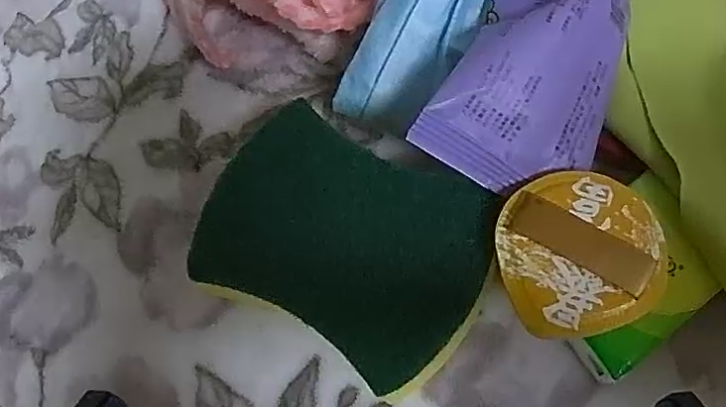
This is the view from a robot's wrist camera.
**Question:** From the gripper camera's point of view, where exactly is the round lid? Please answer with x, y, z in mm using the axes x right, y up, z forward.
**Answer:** (54, -12, 160)

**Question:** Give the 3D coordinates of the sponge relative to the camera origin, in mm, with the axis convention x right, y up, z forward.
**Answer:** (-14, -7, 186)

